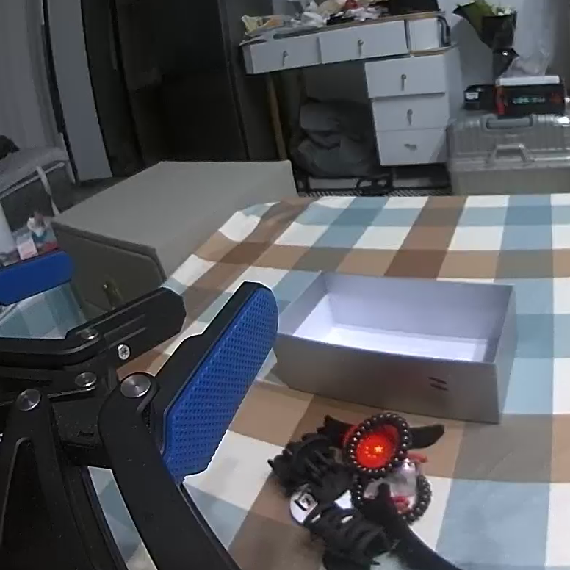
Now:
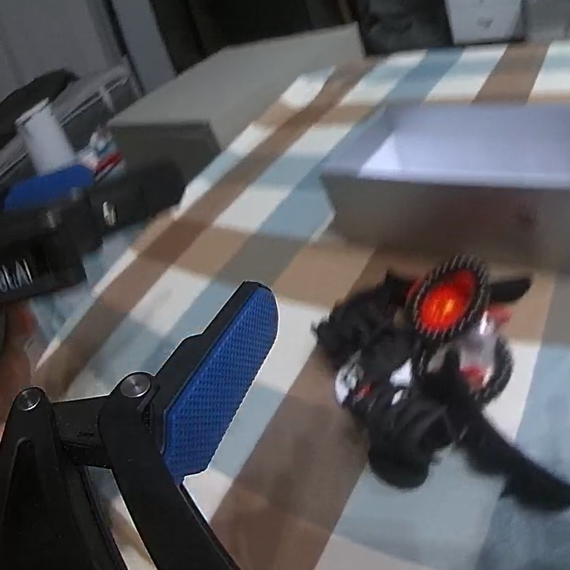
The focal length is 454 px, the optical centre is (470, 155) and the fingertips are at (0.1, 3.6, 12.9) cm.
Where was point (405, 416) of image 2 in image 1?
[353, 533]
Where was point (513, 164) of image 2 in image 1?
[429, 329]
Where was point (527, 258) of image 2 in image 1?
[441, 412]
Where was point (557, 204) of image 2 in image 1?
[464, 371]
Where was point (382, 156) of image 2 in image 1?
[317, 313]
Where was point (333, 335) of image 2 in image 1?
[287, 468]
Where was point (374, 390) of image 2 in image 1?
[327, 514]
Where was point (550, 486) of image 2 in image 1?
out of view
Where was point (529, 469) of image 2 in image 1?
[448, 568]
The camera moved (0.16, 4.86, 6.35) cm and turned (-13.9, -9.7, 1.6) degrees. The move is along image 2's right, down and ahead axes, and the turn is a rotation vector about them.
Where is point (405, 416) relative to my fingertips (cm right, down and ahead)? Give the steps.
Same point in image 1: (353, 533)
Lens distortion: too large to triangulate
Depth by eye ~ 15.3 cm
Right of the camera ~ -2.5 cm
Down from the camera ~ 10.1 cm
Offset = (right, down, depth) - fingertips = (-2.5, 10.1, 15.3) - (0.1, 3.6, 12.9) = (-2.6, 6.5, 2.4) cm
Between the fingers? no
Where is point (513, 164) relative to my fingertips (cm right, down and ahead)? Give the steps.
Same point in image 1: (429, 329)
Lens distortion: too large to triangulate
Depth by eye ~ 34.7 cm
Right of the camera = (x - centre x) * depth / focal length = (513 - 470) * 34.7 / 454 = 3.3 cm
Down from the camera = (y - centre y) * depth / focal length = (164 - 155) * 34.7 / 454 = 0.7 cm
Offset = (right, down, depth) - fingertips = (3.3, 0.7, 34.7) - (0.1, 3.6, 12.9) = (3.2, -2.9, 21.8) cm
Between the fingers? no
